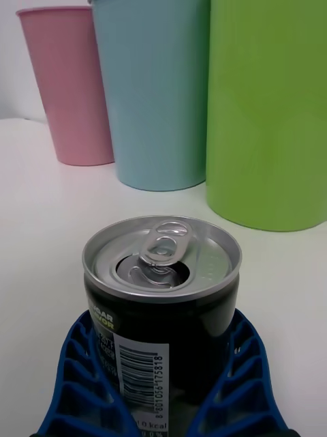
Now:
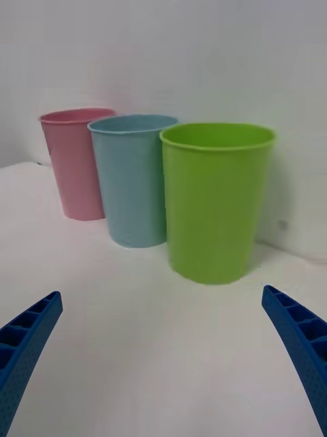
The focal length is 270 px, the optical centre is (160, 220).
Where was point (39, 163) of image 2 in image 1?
[26, 118]
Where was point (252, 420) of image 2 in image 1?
out of view
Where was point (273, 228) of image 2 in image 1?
out of view
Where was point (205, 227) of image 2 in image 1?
[287, 129]
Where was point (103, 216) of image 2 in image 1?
[110, 160]
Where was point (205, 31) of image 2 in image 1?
out of view
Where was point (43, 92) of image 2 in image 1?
hidden
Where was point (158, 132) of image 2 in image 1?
out of view
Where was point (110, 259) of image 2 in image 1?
[125, 204]
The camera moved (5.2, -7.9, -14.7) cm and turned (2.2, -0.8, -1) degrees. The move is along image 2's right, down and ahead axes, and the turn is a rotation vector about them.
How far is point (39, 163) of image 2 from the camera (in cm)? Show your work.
Match in image 1: (26, 118)
Lens distortion: small
Without the rotation = (26, 118) rotated by (-2.2, 0.8, 1) degrees = (34, 128)
Parallax in y = 128 - 163 = -35 px
Pixels from centre = 128 - 220 = -92 px
Depth = (focal length · move down - pixels from centre · move ahead) / parallax = (270 · (-7.9) - (-92) · (-14.7)) / (-35) = (-2133 - 1352.4) / (-35) = -3485.4 / (-35) = 99.6 cm
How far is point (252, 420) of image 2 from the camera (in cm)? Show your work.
Match in image 1: out of view, so can't triangulate
Estimated depth ≈ 26.5 cm
